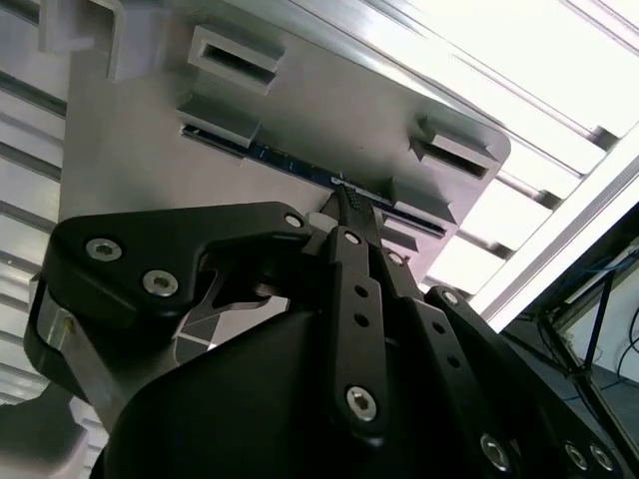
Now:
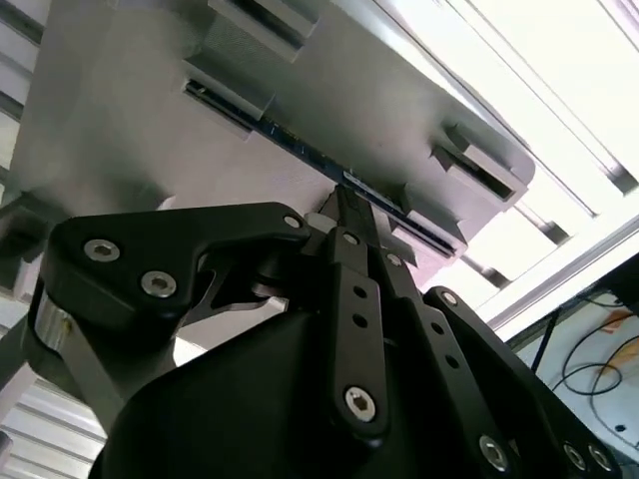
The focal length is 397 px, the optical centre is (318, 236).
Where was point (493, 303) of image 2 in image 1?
[501, 276]
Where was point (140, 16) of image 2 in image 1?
[138, 79]
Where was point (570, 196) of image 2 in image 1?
[553, 162]
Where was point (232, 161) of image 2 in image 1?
[236, 184]
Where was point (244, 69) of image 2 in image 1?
[230, 105]
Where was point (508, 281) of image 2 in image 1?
[512, 252]
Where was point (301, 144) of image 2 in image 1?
[290, 160]
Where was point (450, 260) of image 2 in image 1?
[443, 241]
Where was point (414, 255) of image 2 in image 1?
[415, 243]
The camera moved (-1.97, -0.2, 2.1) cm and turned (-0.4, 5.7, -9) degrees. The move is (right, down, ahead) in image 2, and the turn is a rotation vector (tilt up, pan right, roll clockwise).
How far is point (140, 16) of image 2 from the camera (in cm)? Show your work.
Match in image 1: (138, 79)
Lens distortion: small
Without the rotation = (138, 79) rotated by (0.4, -5.7, 9) degrees = (117, 37)
Parallax in x = 117 − 140 = -23 px
Pixels from centre = 117 − 318 = -201 px
Depth = (focal length × move right − pixels from centre × move ahead) / parallax = (397 × (-1.97) − (-201) × 2.1) / (-23) = (-782.09 − (-422.1)) / (-23) = -359.99 / (-23) = 15.7 cm
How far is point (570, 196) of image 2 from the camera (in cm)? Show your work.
Match in image 1: (553, 162)
Lens distortion: small
Without the rotation = (553, 162) rotated by (0.4, -5.7, 9) degrees = (511, 196)
Parallax in x = 511 − 570 = -59 px
Pixels from centre = 511 − 318 = 193 px
Depth = (focal length × move right − pixels from centre × move ahead) / parallax = (397 × (-1.97) − 193 × 2.1) / (-59) = (-782.09 − 405.3) / (-59) = -1187.39 / (-59) = 20.1 cm
